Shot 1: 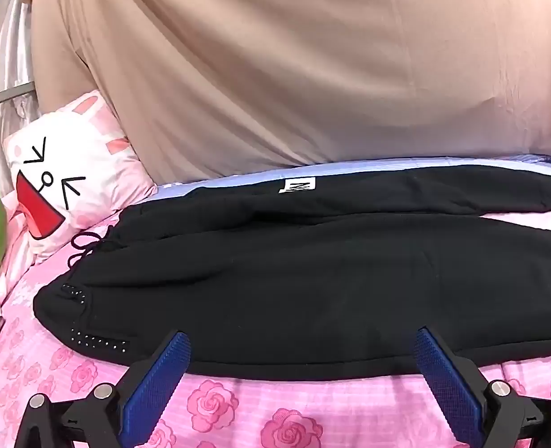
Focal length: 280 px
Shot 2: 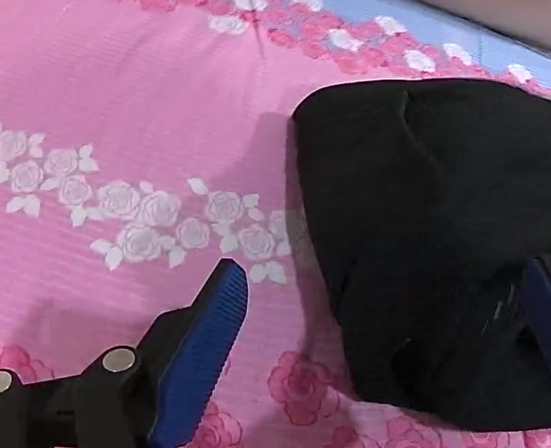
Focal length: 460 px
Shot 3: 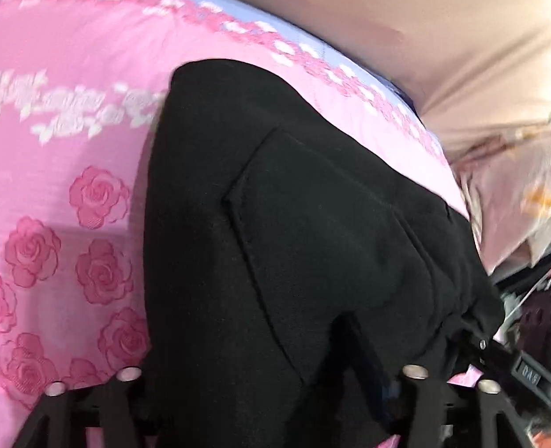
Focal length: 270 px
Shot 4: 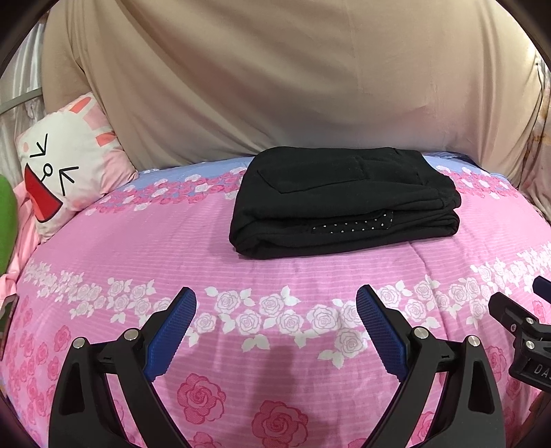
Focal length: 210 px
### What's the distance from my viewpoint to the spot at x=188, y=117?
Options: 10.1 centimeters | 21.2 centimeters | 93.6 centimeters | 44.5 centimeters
44.5 centimeters

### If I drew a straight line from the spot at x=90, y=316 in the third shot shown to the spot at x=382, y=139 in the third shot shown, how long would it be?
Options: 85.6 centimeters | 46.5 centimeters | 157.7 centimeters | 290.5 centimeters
46.5 centimeters

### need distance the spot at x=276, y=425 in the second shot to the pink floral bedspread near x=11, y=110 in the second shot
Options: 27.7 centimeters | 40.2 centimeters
27.7 centimeters

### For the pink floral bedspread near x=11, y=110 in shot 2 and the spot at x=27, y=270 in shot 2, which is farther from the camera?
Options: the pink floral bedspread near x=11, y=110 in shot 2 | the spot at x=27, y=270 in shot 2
the pink floral bedspread near x=11, y=110 in shot 2

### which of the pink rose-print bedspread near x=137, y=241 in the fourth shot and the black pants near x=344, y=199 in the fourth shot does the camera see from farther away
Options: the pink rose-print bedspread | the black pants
the pink rose-print bedspread

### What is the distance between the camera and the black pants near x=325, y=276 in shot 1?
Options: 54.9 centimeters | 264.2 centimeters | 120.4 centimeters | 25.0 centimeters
25.0 centimeters

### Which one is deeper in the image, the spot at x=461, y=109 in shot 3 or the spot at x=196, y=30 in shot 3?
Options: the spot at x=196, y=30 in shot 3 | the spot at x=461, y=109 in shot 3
the spot at x=461, y=109 in shot 3

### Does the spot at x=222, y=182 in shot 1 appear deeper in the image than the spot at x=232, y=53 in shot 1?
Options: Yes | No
Yes

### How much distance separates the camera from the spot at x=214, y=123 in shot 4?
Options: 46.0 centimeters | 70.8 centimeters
46.0 centimeters

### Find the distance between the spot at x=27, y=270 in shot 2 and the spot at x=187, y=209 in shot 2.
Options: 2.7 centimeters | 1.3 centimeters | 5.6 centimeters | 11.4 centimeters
11.4 centimeters

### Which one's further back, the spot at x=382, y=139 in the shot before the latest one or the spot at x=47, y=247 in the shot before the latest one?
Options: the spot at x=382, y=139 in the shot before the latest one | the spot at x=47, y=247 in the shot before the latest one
the spot at x=382, y=139 in the shot before the latest one

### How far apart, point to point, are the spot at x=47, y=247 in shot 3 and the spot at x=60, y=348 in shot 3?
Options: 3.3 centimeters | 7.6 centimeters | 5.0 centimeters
5.0 centimeters

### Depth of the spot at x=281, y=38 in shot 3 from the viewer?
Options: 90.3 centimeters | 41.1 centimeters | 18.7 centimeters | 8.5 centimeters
41.1 centimeters

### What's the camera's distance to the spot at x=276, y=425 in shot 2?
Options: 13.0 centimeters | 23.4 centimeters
23.4 centimeters

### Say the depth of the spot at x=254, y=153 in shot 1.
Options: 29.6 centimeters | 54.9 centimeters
54.9 centimeters

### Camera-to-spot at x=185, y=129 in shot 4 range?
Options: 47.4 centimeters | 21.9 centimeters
47.4 centimeters

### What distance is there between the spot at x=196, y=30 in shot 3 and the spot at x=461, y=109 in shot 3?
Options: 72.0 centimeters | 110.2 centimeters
72.0 centimeters

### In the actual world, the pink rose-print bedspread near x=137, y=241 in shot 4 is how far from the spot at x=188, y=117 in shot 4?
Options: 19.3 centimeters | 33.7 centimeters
33.7 centimeters

